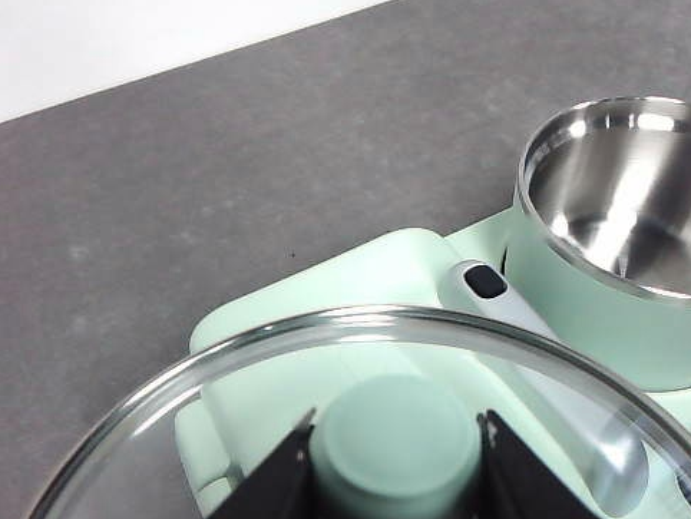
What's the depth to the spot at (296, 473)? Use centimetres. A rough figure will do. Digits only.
10
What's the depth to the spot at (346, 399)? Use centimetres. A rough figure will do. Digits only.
11
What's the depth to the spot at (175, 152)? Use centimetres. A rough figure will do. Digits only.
60
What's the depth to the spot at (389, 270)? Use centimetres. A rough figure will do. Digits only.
38
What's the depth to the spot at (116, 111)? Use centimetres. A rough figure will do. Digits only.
64
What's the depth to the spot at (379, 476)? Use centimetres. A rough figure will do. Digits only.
10
